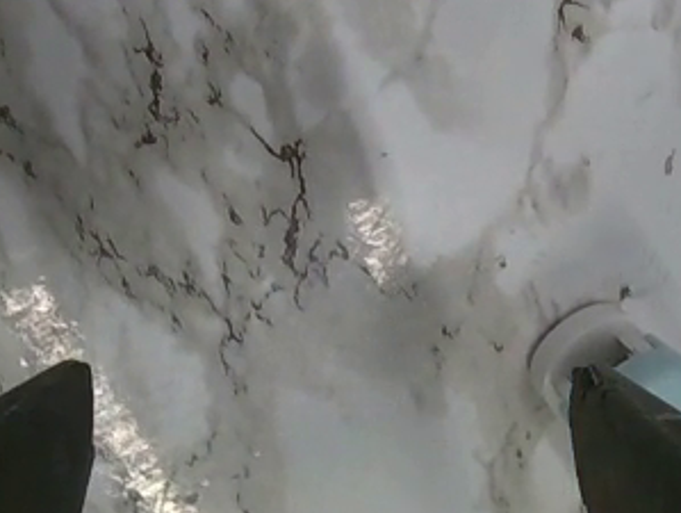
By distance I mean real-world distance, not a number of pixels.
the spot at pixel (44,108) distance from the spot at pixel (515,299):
11 centimetres
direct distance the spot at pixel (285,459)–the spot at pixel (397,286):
5 centimetres
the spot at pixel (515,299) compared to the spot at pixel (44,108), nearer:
The spot at pixel (44,108)
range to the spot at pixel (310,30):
17 centimetres
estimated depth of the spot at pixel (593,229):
21 centimetres
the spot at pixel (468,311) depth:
21 centimetres
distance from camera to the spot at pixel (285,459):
21 centimetres
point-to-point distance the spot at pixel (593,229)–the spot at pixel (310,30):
8 centimetres
